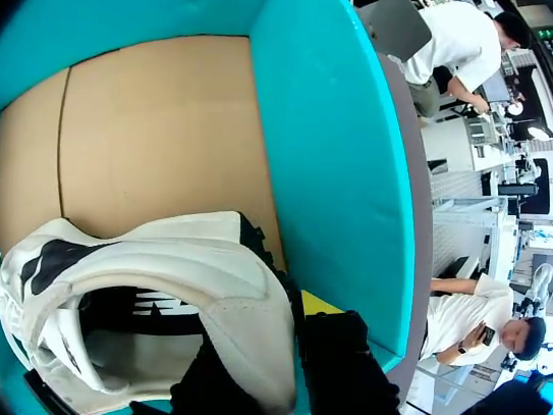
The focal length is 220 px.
Pixel <302, 88> has a depth from the camera of 12.5cm.
When pixel <333, 256> and pixel <196, 209> are compared by camera distance, the farther is pixel <196, 209>.
Relative to the camera, pixel <301, 67> sits at a depth of 11.9cm.
